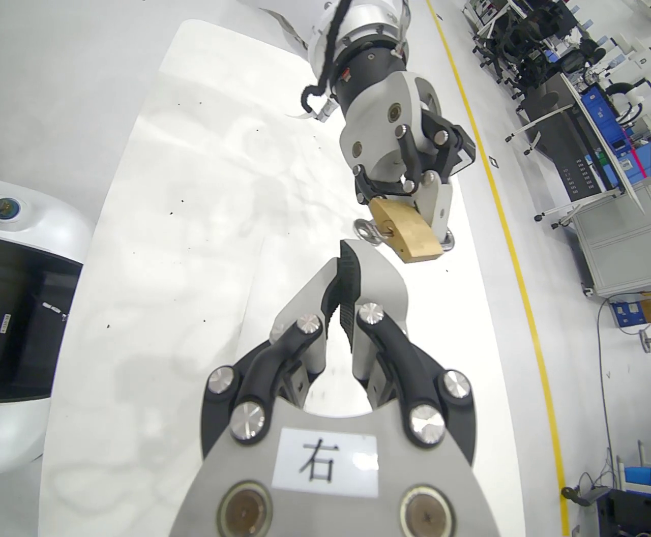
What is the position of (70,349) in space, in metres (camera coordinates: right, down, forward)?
(-0.239, 0.085, 0.211)

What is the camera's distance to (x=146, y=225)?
10.67 inches

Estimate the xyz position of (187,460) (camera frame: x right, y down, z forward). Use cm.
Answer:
(-12.7, 18.8, 21.4)

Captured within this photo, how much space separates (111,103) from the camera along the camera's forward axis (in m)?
1.015

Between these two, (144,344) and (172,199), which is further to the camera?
(172,199)

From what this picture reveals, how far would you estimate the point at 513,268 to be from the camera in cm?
191.1

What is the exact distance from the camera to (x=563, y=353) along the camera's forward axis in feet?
5.943

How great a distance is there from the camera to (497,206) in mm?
2163

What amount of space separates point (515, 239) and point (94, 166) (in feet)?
9.449

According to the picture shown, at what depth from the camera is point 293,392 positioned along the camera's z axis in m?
0.080

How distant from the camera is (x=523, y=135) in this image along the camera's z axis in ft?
10.514

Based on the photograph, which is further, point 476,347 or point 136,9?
point 136,9

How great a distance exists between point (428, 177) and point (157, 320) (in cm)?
28.1

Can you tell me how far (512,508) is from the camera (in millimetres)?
322

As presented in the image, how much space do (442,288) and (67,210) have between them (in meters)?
0.845

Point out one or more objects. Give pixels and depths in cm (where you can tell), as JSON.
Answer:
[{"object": "key", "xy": [364, 229]}, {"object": "brass padlock", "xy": [412, 232], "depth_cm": 14.3}]

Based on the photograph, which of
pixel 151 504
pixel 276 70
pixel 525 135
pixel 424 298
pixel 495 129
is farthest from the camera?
pixel 525 135

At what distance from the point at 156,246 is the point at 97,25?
1796 millimetres
